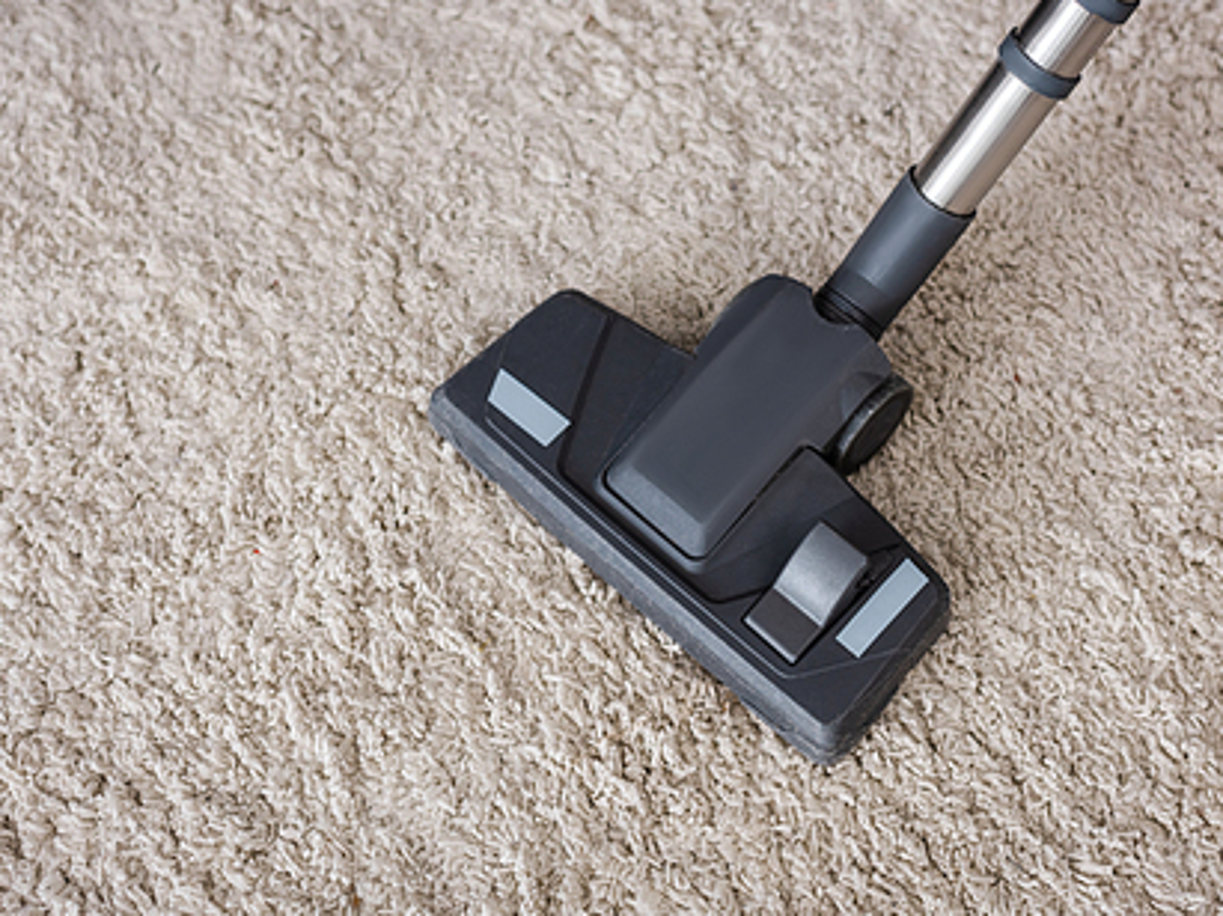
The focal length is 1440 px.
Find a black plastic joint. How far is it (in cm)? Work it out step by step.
Location: (891, 260)
Endpoints: (840, 319), (935, 206)
Size in pixels = √((935 - 840)² + (319 - 206)²) = 148 px
Physical size ≈ 7.3 cm
Distance from the camera = focal length × physical size / size in pixels = 1440 × 7.3 / 148 = 71.0 cm
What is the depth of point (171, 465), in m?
0.758
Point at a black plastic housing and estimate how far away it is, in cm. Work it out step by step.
Location: (638, 560)
Endpoints: (489, 346), (894, 691)
Size in pixels = √((894 - 489)² + (691 - 346)²) = 532 px
Physical size ≈ 25.5 cm
Distance from the camera = focal length × physical size / size in pixels = 1440 × 25.5 / 532 = 69.0 cm
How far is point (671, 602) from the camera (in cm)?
67.8
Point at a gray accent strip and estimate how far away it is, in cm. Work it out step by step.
Location: (882, 608)
Endpoints: (846, 646), (917, 569)
Size in pixels = √((917 - 846)² + (646 - 569)²) = 105 px
Physical size ≈ 4.9 cm
Distance from the camera = focal length × physical size / size in pixels = 1440 × 4.9 / 105 = 67.2 cm
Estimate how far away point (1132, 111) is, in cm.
86.6
